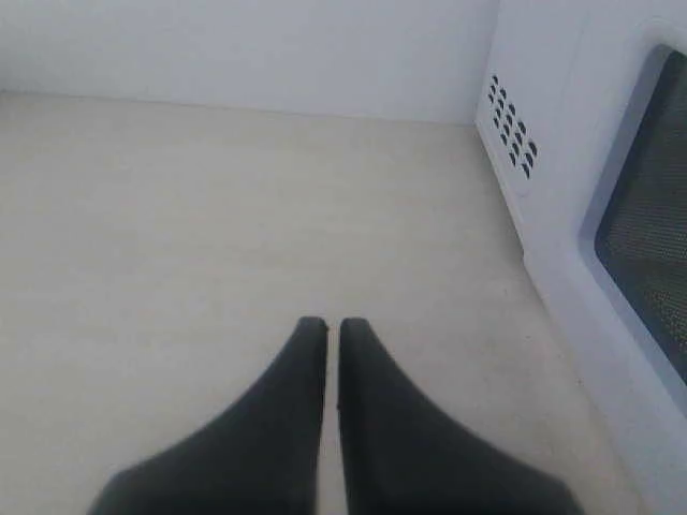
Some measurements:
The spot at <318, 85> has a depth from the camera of 63.5 centimeters.
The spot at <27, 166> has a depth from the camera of 53.2 centimeters.
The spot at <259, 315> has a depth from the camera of 36.7 centimeters.
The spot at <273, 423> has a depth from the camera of 7.2 centimeters.
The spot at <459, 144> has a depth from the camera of 60.7 centimeters.
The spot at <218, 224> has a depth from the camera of 45.8 centimeters.
